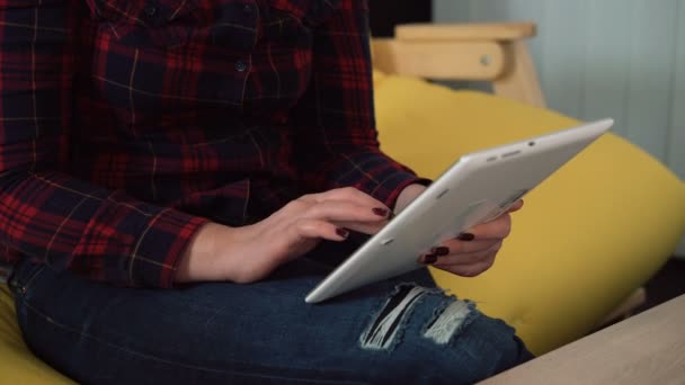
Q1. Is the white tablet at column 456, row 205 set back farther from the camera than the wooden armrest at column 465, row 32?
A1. no

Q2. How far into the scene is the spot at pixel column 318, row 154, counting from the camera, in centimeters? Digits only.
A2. 140.7

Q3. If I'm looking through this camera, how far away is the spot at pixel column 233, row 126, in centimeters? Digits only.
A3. 126.5

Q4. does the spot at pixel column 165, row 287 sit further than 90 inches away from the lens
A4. no

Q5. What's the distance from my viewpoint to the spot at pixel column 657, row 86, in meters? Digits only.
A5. 2.327

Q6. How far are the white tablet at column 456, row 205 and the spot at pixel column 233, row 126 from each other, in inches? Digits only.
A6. 12.7

